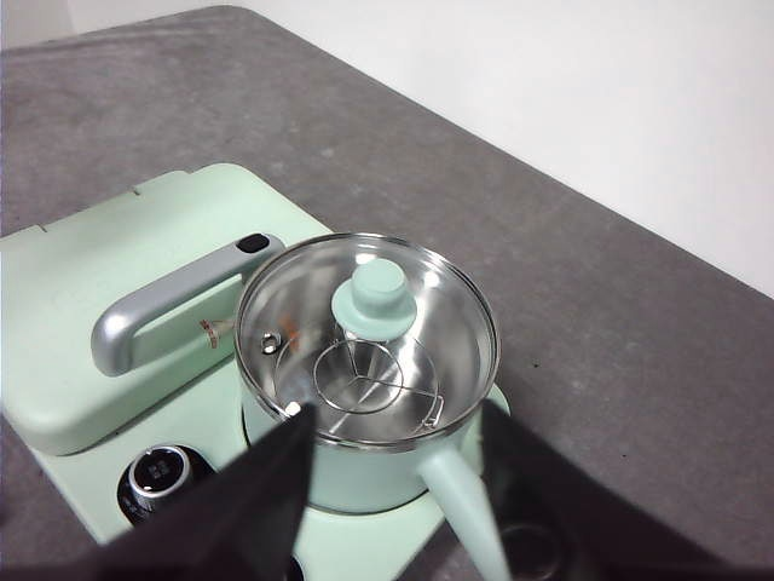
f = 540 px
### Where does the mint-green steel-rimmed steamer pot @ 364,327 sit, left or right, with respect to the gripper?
left

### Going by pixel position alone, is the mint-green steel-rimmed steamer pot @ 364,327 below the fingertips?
no

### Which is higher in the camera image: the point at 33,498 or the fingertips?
the fingertips

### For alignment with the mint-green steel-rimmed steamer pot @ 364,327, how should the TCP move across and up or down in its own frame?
left: 18 mm, then down: 56 mm

